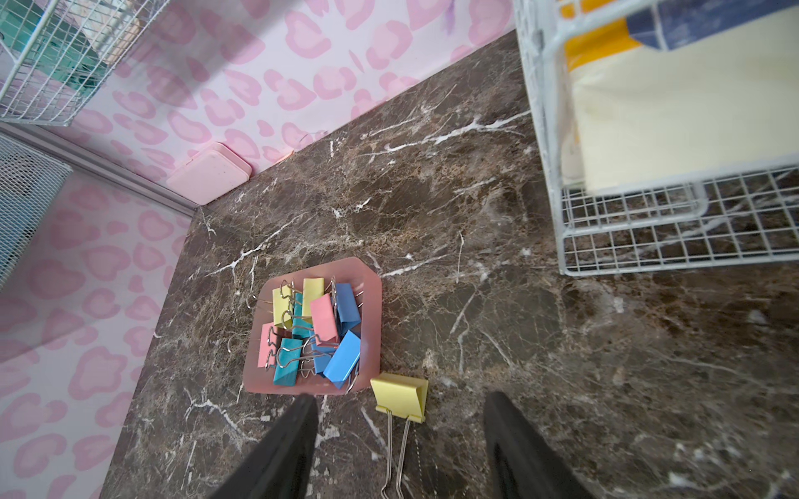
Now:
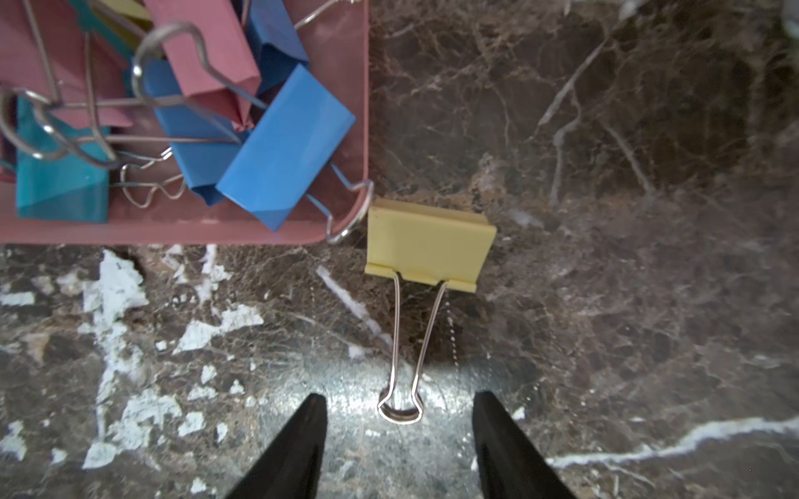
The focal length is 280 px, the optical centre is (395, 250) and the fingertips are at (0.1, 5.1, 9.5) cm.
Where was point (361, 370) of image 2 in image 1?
[376, 468]
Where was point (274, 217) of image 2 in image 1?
[339, 384]
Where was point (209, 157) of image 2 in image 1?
[322, 361]
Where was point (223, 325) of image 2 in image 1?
[325, 436]
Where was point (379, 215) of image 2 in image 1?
[374, 382]
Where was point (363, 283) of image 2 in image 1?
[378, 416]
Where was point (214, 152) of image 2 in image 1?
[324, 358]
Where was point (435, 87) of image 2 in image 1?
[407, 321]
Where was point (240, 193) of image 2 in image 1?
[329, 375]
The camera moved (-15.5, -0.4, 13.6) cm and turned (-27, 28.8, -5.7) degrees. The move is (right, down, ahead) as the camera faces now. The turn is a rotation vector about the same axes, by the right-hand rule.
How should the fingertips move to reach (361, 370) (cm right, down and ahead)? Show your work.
Match in image 1: (376, 468)
Lens distortion: small
With the camera's turn undone = (376, 468) rotated by (27, -28.8, 5.7) degrees = (220, 312)
Disparity in x = 220 − 361 = -141 px
Pixels from centre = 220 − 395 = -175 px
Depth = (focal length × move right − pixels from centre × move ahead) / disparity = (280 × (-15.5) − (-175) × 13.6) / (-141) = (-4340 − (-2380)) / (-141) = -1960 / (-141) = 13.9 cm
Right of the camera ≈ -1.7 cm
Down from the camera ≈ 5.6 cm
From the fingertips = (right, down, depth) − fingertips = (-1.7, 5.6, 13.9) − (0.1, 5.1, 9.5) = (-1.8, 0.5, 4.4) cm
Between the fingers? no
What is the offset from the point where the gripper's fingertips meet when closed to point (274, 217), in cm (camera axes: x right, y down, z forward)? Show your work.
Match in image 1: (339, 384)
Lens distortion: small
With the camera's turn undone = (339, 384) rotated by (27, -28.8, 5.7) degrees = (166, 241)
Disparity in x = 166 − 274 = -108 px
Pixels from centre = 166 − 395 = -229 px
Depth = (focal length × move right − pixels from centre × move ahead) / disparity = (280 × (-15.5) − (-229) × 13.6) / (-108) = (-4340 − (-3114.4)) / (-108) = -1225.6 / (-108) = 11.3 cm
Right of the camera = (x − centre x) × depth / focal length = (274 − 395) × 11.3 / 280 = -4.9 cm
Down from the camera = (y − centre y) × depth / focal length = (217 − 250) × 11.3 / 280 = -1.3 cm
From the fingertips = (right, down, depth) − fingertips = (-4.9, -1.3, 11.3) − (0.1, 5.1, 9.5) = (-5.0, -6.4, 1.8) cm
Between the fingers? no
